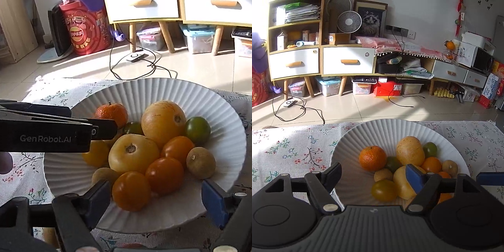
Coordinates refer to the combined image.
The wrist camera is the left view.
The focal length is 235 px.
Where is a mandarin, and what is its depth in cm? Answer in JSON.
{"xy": [112, 113], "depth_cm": 25.2}
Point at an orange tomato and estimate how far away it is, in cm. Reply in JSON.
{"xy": [131, 191], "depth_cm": 17.4}
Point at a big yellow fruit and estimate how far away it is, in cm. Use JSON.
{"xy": [163, 119], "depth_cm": 22.9}
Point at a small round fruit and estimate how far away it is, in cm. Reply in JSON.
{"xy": [49, 234], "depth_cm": 17.4}
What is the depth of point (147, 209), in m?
0.18
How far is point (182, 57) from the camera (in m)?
1.13
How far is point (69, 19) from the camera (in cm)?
117.6
